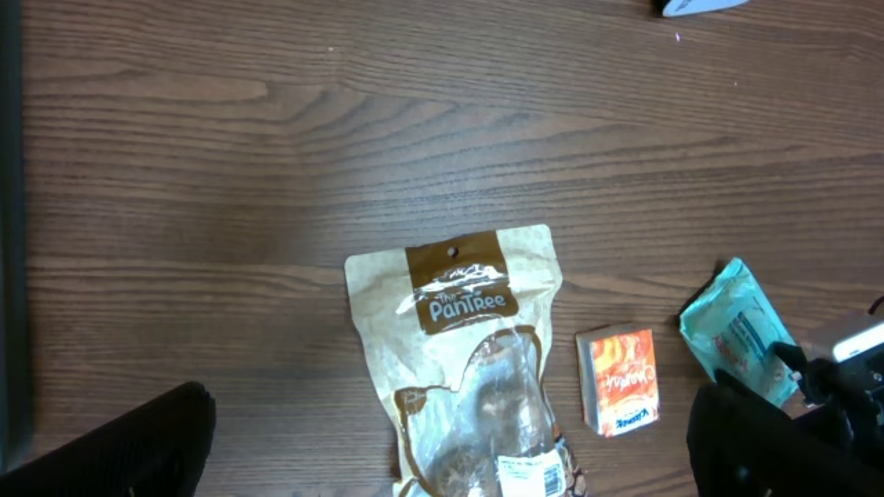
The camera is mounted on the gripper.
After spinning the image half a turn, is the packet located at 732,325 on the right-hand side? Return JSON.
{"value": "no"}
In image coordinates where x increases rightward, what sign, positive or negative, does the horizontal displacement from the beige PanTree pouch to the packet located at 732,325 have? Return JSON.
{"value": "positive"}
